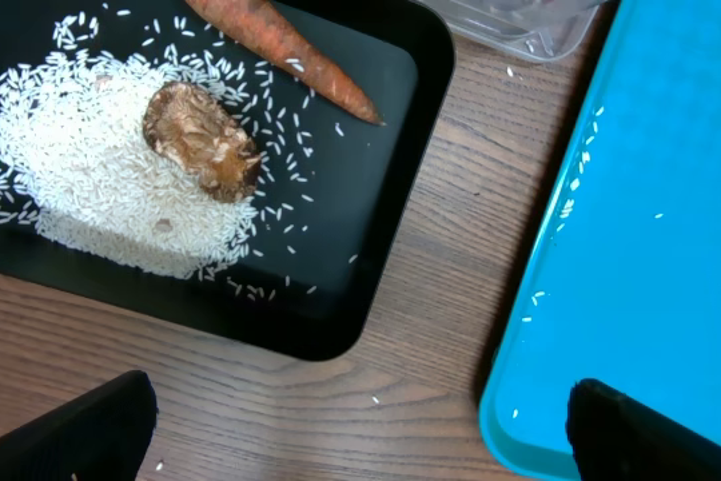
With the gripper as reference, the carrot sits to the left.
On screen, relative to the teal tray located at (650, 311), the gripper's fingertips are lower.
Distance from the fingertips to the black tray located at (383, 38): 205 mm.
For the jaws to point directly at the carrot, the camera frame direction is up.
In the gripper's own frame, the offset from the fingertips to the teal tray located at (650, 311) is 190 mm to the right, 94 mm down and 164 mm forward.
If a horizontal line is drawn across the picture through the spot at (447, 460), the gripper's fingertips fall above it.
